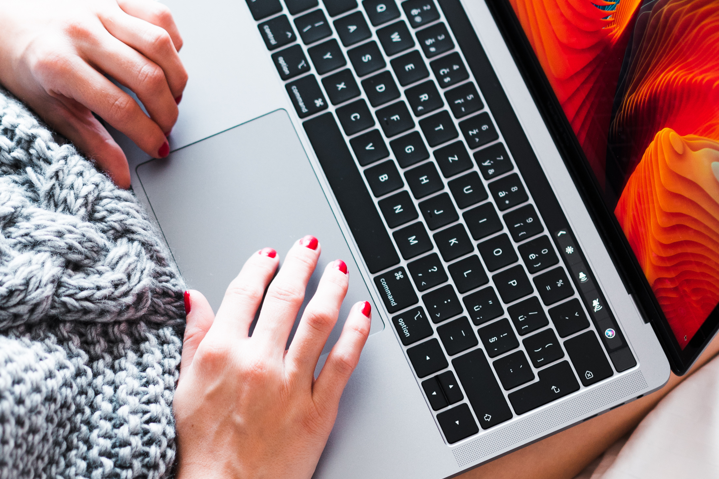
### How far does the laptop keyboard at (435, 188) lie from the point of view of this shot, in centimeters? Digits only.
73.8

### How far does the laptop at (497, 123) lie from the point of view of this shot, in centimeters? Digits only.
74.4

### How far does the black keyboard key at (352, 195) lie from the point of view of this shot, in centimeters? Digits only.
74.1

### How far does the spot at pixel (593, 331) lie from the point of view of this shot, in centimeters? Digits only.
71.4

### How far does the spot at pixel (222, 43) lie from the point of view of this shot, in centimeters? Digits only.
75.7

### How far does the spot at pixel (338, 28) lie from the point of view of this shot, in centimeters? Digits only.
76.1

